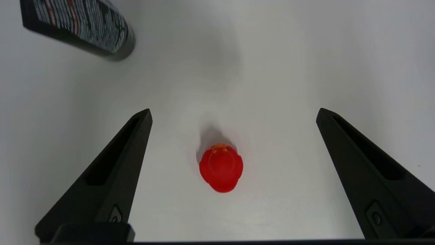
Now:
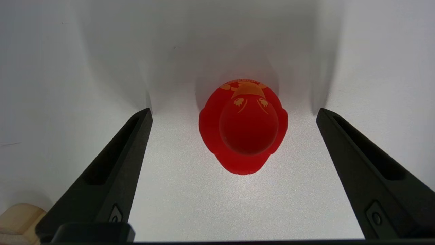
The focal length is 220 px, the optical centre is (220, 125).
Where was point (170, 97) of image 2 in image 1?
[183, 159]
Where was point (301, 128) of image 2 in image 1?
[254, 166]
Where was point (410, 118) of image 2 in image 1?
[308, 152]
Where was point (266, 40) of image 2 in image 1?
[225, 126]
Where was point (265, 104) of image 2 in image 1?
[226, 151]
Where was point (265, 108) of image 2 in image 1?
[226, 152]
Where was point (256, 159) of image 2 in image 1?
[229, 181]
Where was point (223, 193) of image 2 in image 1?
[219, 215]
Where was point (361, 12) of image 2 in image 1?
[264, 108]
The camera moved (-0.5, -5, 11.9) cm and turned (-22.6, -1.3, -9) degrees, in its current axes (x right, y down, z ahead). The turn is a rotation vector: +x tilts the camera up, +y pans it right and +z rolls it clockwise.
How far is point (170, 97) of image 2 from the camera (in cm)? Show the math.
In image 1: (183, 159)
Lens distortion: small
Without the rotation = (183, 159) rotated by (22.6, 1.3, 9) degrees = (189, 65)
Parallax in y = 65 - 97 = -32 px
Pixels from centre = 65 - 125 = -60 px
Depth = (focal length · move down - pixels from centre · move ahead) / parallax = (220 · (-5) - (-60) · 11.9) / (-32) = (-1100 - (-714)) / (-32) = -386 / (-32) = 12.1 cm
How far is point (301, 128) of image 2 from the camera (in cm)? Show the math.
In image 1: (254, 166)
Lens distortion: small
Without the rotation = (254, 166) rotated by (22.6, 1.3, 9) degrees = (259, 84)
Parallax in y = 84 - 128 = -44 px
Pixels from centre = 84 - 125 = -41 px
Depth = (focal length · move down - pixels from centre · move ahead) / parallax = (220 · (-5) - (-41) · 11.9) / (-44) = (-1100 - (-487.9)) / (-44) = -612.1 / (-44) = 13.9 cm
